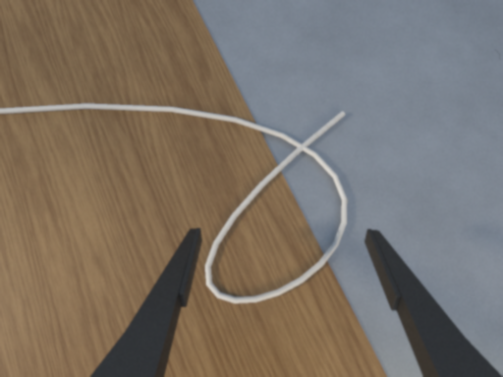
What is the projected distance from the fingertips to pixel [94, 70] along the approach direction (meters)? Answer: I'd say 0.107 m.
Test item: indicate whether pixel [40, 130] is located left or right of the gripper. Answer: Left, as far as I can tell.
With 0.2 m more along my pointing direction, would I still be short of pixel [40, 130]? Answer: No.
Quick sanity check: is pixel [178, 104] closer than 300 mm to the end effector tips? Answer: Yes.
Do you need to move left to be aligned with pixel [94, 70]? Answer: Yes.
